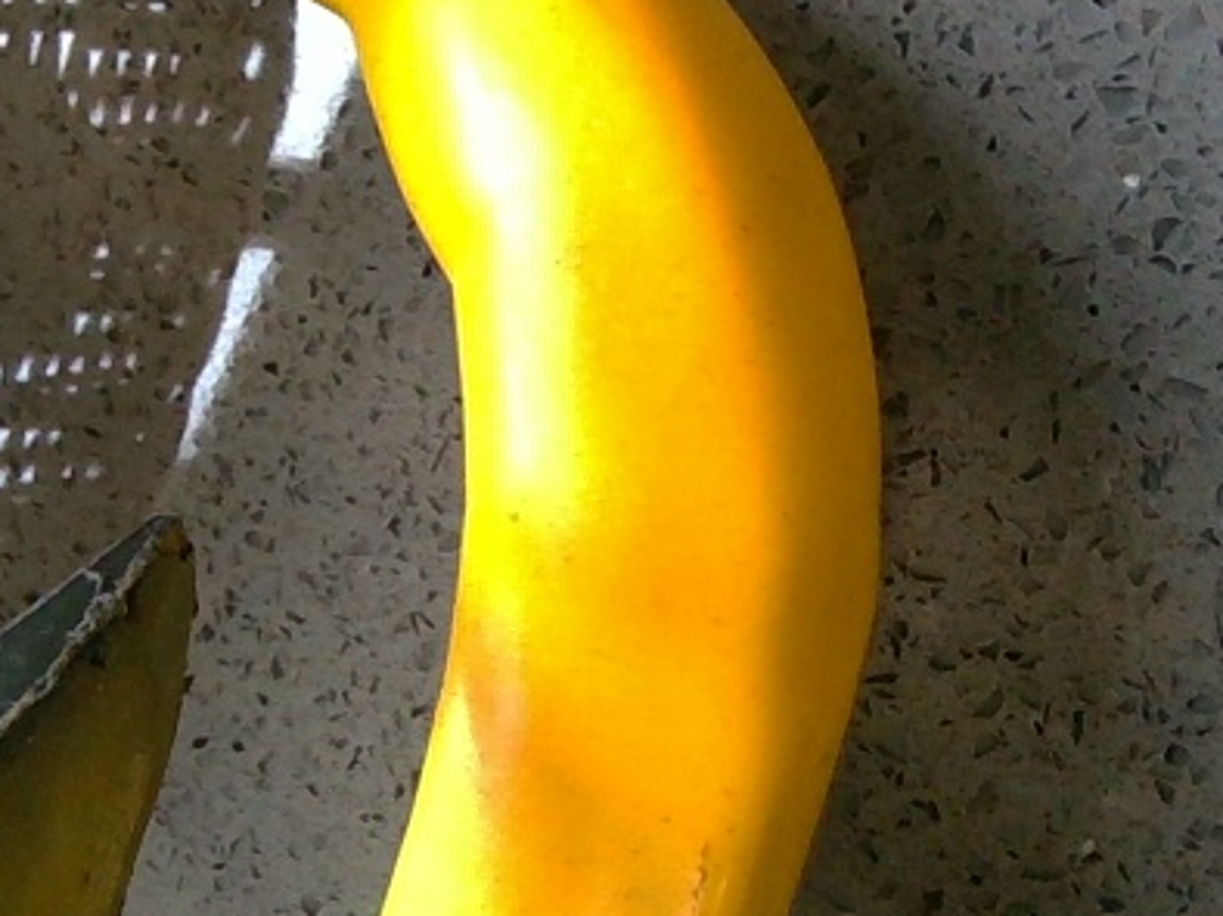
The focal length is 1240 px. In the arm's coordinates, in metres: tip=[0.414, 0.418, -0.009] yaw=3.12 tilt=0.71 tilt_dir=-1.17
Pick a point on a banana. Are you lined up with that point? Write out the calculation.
Banana: pixel (609, 172)
Going straight down, the gripper lands at: (702, 558)
Offset right in the image ≈ -0.006 m
Offset up in the image ≈ 0.031 m
Image right, in the arm's axes = (cos(yaw), sin(yaw)) = (cos(3.12), sin(3.12)) = (-1.000, 0.022)
Image up, in the arm's axes = (-sin(yaw), cos(yaw)) = (-0.022, -1.000)
Move = offset right * image right + offset up * image up = -0.006 * (-1.000, 0.022) + 0.031 * (-0.022, -1.000) = (0.005, -0.031) m
Target = tip + move = (0.414, 0.418) + (0.005, -0.031) = (0.419, 0.387) m
Length of the move = sqrt(0.005^2 + (-0.031)^2) = 0.031 m
Lined up (within 0.02 m)? 0.031 >= 0.02, so no
